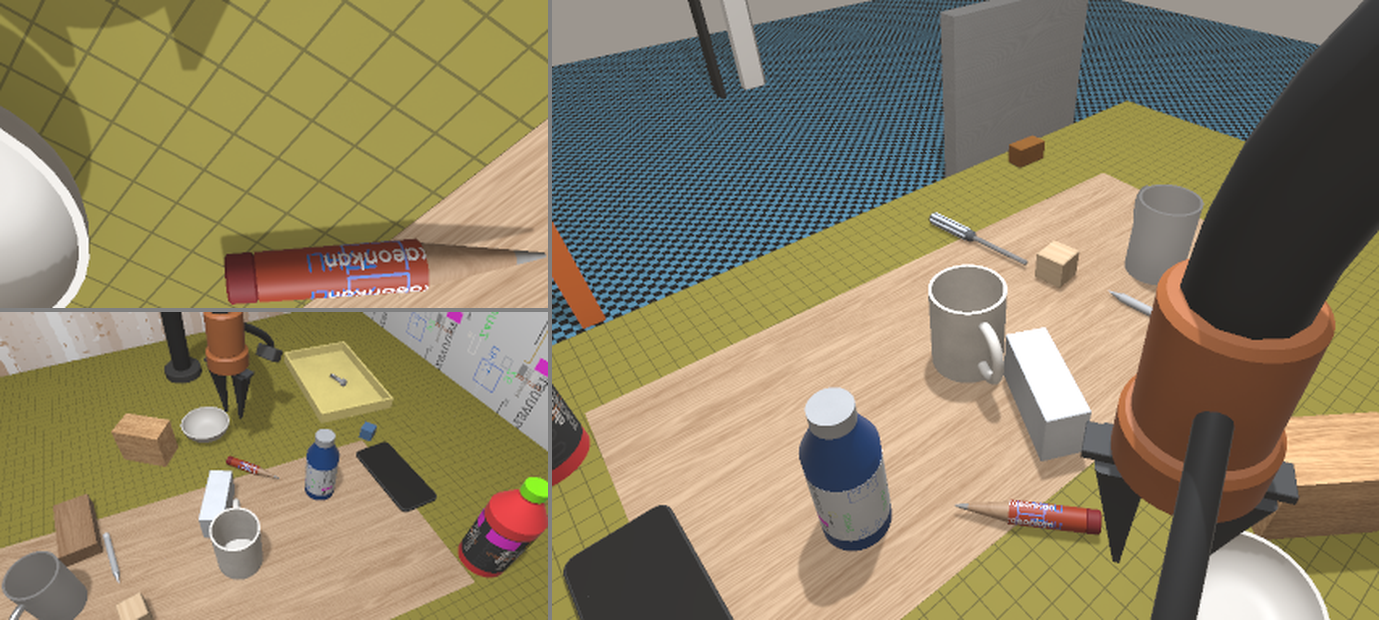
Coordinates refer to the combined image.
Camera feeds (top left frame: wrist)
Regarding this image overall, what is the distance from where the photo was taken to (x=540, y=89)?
17.1cm

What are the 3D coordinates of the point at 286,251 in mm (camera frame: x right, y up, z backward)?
(4, -34, -193)

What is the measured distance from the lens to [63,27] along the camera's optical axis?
0.462 feet

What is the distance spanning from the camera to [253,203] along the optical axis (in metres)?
0.186

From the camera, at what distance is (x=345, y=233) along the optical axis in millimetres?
199

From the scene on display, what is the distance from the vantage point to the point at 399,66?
16.1cm

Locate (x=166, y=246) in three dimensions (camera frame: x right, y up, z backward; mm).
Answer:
(-40, -34, -195)

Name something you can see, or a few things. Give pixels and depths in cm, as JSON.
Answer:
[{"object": "marker", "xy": [358, 269], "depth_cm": 18.8}]

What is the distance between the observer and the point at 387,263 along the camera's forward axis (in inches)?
7.44

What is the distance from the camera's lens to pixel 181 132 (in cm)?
16.6

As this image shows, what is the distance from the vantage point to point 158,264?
20.0 centimetres
